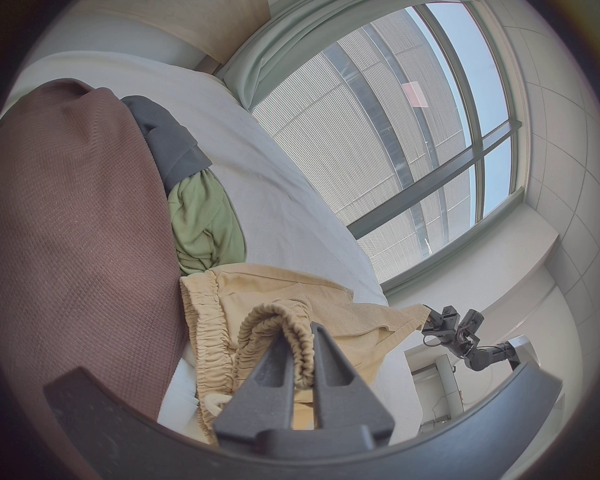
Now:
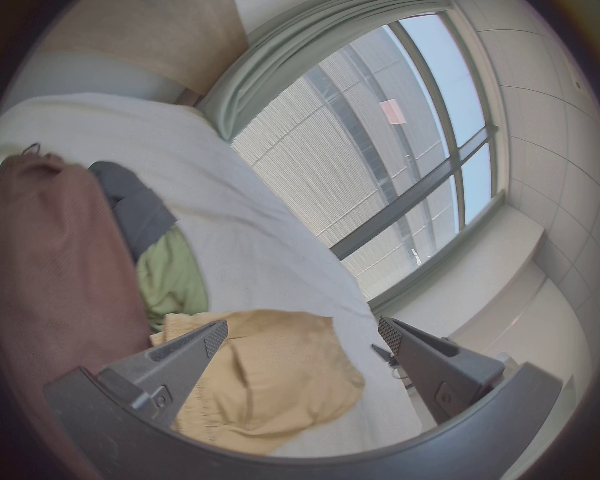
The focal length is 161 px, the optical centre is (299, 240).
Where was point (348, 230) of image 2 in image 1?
[362, 212]
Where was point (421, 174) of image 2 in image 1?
[439, 162]
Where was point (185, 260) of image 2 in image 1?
[222, 200]
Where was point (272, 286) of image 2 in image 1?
[300, 250]
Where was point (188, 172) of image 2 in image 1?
[215, 128]
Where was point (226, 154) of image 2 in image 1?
[247, 120]
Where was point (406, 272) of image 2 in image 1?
[416, 260]
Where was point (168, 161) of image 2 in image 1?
[197, 115]
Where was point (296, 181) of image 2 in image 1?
[314, 158]
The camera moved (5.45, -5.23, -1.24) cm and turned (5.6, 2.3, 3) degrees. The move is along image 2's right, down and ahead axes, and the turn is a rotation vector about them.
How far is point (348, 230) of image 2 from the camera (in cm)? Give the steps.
Match in image 1: (362, 212)
Lens distortion: small
Corrected for the turn = (362, 212) rotated by (-5.6, -2.3, -3) degrees = (353, 225)
Parallax in x = 353 − 348 = 5 px, too small to triangulate
Depth ≈ 146.9 cm
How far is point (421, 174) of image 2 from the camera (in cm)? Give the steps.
Match in image 1: (439, 162)
Lens distortion: too large to triangulate
Depth ≈ 125.5 cm
